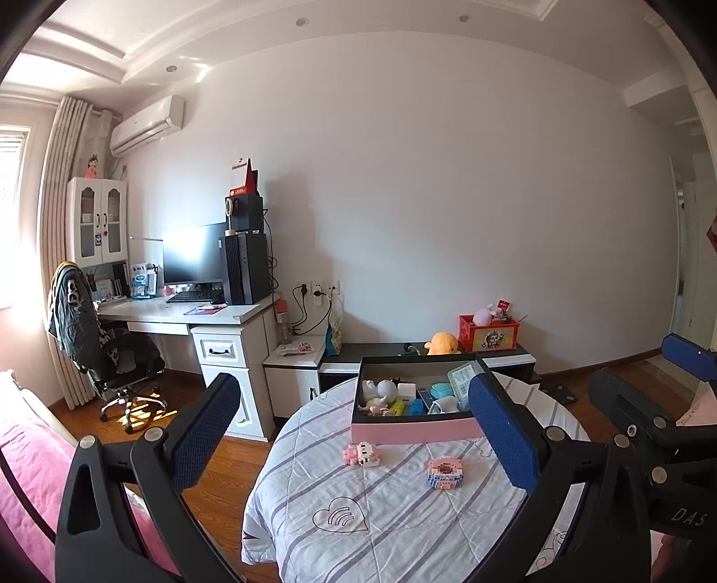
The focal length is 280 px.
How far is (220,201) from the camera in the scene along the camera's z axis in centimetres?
161.2

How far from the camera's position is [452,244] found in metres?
1.53

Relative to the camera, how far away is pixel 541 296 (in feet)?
5.01

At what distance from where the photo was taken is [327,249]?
160.4 centimetres

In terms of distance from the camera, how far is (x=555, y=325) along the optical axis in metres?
1.55

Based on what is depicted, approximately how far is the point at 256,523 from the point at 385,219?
4.977ft

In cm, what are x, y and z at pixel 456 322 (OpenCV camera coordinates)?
(63.9, 16.9, 160.8)

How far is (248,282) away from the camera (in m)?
1.33

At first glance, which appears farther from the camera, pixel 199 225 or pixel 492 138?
pixel 199 225

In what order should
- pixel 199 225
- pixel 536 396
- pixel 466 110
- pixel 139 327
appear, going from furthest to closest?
pixel 199 225 → pixel 466 110 → pixel 139 327 → pixel 536 396

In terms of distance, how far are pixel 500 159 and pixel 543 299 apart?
3.125 ft

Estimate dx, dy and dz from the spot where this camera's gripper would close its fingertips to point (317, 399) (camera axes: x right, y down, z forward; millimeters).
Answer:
(-73, 185, 419)

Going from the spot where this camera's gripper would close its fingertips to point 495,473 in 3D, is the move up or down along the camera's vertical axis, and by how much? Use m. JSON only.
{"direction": "down", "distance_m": 0.224}

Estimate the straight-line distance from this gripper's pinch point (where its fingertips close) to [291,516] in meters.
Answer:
0.29

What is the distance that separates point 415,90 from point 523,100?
80.1cm

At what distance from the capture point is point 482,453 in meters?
0.35

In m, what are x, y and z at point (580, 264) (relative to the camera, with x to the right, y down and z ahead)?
(1.615, -0.218, 1.454)

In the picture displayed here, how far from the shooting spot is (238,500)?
0.88m

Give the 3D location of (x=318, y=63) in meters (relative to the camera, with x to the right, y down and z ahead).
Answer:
(-0.227, -1.579, 1.383)

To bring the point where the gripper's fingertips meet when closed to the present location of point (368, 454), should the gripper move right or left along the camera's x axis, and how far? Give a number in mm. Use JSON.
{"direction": "right", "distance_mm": 24}

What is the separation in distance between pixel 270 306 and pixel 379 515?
1365 millimetres

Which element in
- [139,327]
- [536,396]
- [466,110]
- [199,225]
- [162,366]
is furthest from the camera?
[199,225]

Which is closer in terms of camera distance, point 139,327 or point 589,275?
point 139,327

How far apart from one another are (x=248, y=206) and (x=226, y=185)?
0.47 m

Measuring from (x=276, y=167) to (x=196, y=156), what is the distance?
26.55 inches

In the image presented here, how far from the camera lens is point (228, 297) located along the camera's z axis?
4.424 feet

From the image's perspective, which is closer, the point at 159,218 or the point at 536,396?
the point at 536,396
